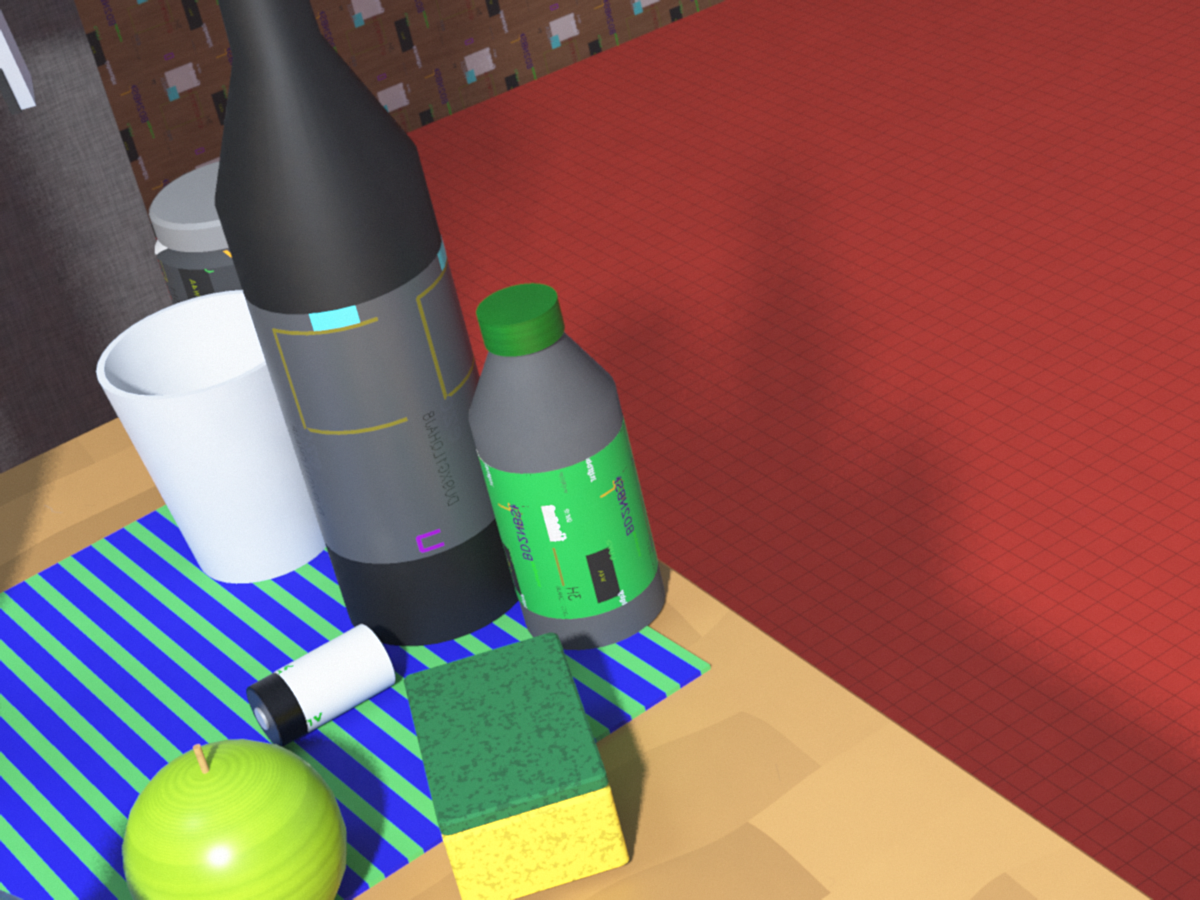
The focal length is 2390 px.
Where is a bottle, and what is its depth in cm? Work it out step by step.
Position in the image: (561, 476)
Opposite edges: (513, 286), (603, 646)
Apparent span = √((603 - 513)² + (646 - 286)²) = 371 px
Actual span ≈ 14.2 cm
Depth = focal length × actual span / apparent span = 2390 × 14.2 / 371 = 91.5 cm
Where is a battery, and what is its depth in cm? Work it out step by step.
Position in the image: (320, 685)
Opposite edges: (257, 721), (384, 649)
Apparent span = √((384 - 257)² + (721 - 649)²) = 146 px
Actual span ≈ 5.4 cm
Depth = focal length × actual span / apparent span = 2390 × 5.4 / 146 = 88.4 cm
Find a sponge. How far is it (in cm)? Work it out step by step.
Position in the image: (514, 771)
Opposite edges: (431, 795), (596, 746)
Apparent span = √((596 - 431)² + (795 - 746)²) = 172 px
Actual span ≈ 5.6 cm
Depth = focal length × actual span / apparent span = 2390 × 5.6 / 172 = 77.8 cm
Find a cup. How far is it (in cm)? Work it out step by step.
Position in the image: (214, 437)
Opposite edges: (161, 310), (252, 581)
Apparent span = √((252 - 161)² + (581 - 310)²) = 286 px
Actual span ≈ 12.0 cm
Depth = focal length × actual span / apparent span = 2390 × 12.0 / 286 = 100.3 cm
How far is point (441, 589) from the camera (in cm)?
91.7
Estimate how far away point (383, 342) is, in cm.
86.2
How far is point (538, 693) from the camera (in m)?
0.820
